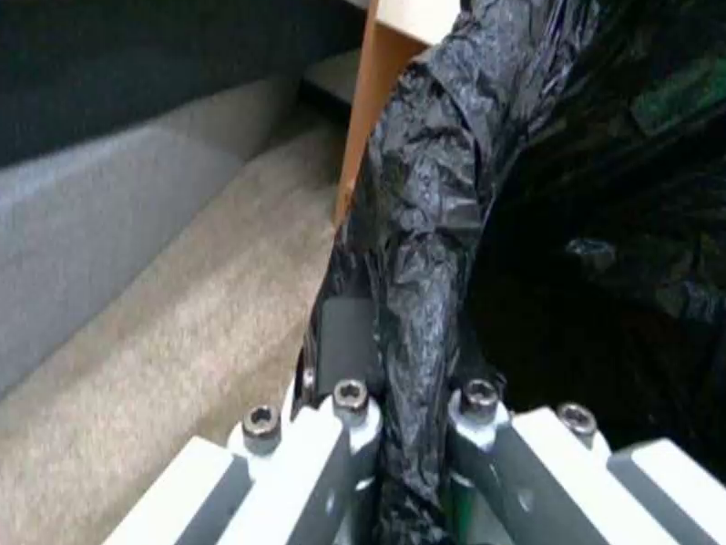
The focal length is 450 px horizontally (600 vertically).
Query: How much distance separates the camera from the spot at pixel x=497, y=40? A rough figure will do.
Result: The spot at pixel x=497, y=40 sits about 12 cm away.
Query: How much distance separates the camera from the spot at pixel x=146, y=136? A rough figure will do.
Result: The spot at pixel x=146, y=136 sits about 53 cm away.
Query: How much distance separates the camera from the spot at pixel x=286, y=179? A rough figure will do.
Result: The spot at pixel x=286, y=179 sits about 89 cm away.
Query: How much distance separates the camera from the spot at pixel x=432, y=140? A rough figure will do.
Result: The spot at pixel x=432, y=140 sits about 12 cm away.
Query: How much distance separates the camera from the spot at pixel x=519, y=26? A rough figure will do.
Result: The spot at pixel x=519, y=26 sits about 12 cm away.
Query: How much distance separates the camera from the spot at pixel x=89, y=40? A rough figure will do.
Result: The spot at pixel x=89, y=40 sits about 40 cm away.
